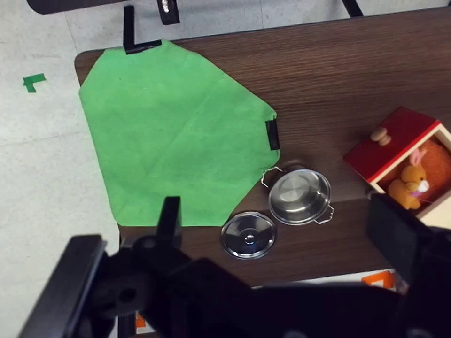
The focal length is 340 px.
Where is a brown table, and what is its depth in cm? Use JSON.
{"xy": [354, 61], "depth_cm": 46.9}
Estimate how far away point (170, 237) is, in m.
0.122
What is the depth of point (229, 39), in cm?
44.7
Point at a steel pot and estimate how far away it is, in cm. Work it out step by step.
Pixel: (299, 196)
Edge pixels: (269, 196), (331, 194)
Size in pixels = √((331 − 269)² + (196 − 194)²) = 62 px
Real size ≈ 9.4 cm
Depth = focal length × real size / size in pixels = 340 × 9.4 / 62 = 51.5 cm
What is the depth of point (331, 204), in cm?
56.5
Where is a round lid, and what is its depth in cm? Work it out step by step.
Pixel: (249, 236)
Edge pixels: (221, 235), (276, 235)
Size in pixels = 276 − 221 = 55 px
Real size ≈ 9.3 cm
Depth = focal length × real size / size in pixels = 340 × 9.3 / 55 = 57.5 cm
